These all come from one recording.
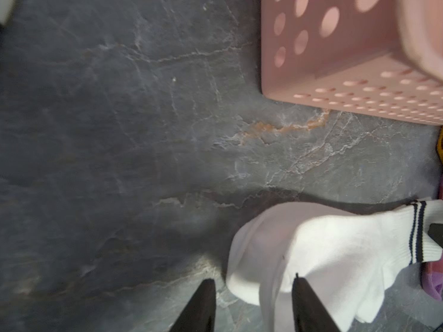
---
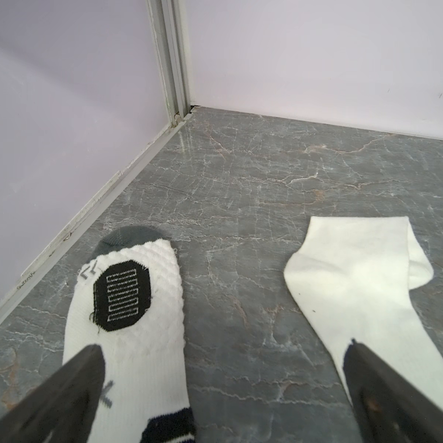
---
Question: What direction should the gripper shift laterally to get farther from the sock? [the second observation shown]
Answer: right

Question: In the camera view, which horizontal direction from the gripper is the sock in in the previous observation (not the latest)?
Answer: right

